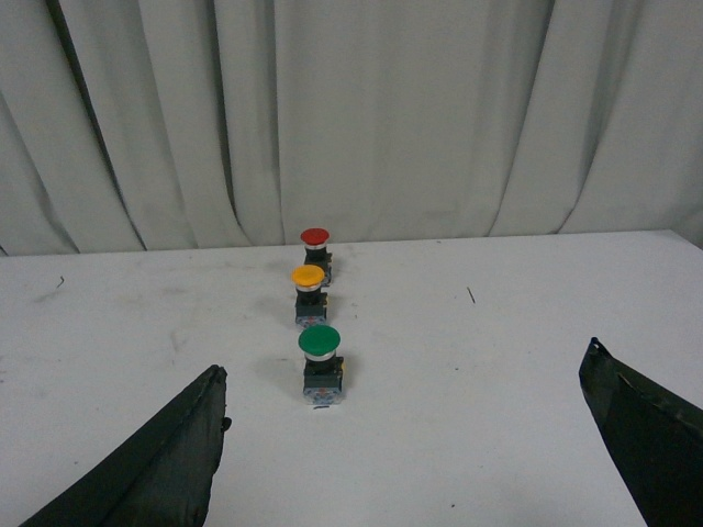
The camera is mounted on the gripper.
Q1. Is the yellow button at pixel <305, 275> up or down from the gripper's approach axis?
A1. It's down.

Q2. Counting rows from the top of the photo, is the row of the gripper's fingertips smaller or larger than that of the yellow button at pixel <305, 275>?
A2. The row number is larger for the gripper's fingertips.

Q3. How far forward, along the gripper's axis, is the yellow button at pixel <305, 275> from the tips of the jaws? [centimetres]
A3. 34.5 centimetres in the pointing direction.

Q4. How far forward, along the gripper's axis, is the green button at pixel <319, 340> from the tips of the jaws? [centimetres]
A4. 23.2 centimetres in the pointing direction.

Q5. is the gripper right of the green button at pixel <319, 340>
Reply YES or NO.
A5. YES.

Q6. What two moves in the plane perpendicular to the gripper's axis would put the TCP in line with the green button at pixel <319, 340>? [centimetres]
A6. Move the gripper 3.9 centimetres left and 18.3 centimetres down.

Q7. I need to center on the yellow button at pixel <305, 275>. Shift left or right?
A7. Hmm, left.

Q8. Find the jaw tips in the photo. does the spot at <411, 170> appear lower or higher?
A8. The spot at <411, 170> is higher in the photo.

